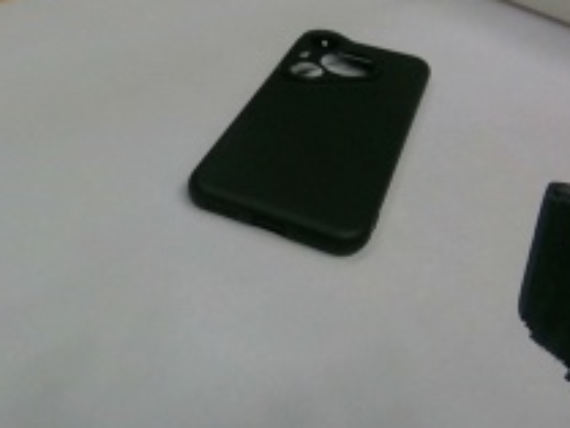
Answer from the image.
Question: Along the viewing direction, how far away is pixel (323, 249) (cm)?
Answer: 24.0 cm

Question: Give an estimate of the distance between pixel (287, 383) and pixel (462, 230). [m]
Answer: 0.107 m

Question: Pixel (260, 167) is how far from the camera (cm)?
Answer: 25.7 cm

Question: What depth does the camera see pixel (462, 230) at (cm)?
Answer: 25.9 cm

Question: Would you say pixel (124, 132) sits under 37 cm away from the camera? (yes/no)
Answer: Yes

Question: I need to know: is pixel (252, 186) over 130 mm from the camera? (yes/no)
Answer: Yes

